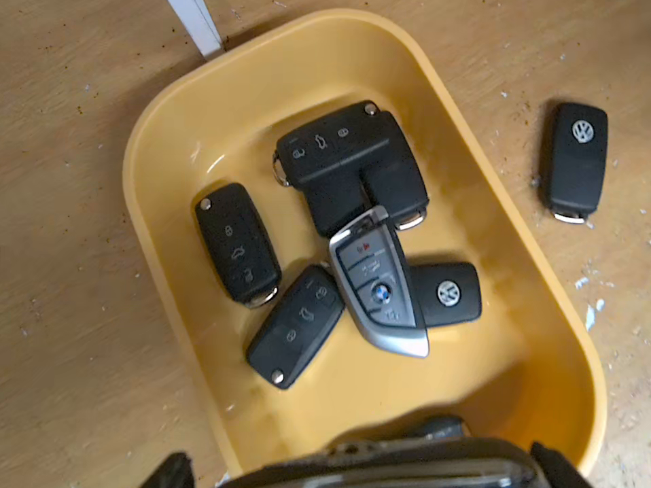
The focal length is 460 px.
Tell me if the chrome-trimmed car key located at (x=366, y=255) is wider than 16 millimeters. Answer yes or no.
yes
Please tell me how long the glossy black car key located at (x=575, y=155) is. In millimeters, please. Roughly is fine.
68 millimeters
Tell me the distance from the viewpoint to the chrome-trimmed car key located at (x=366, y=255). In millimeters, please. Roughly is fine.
249 millimeters
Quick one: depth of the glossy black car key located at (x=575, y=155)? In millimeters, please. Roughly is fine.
272 millimeters
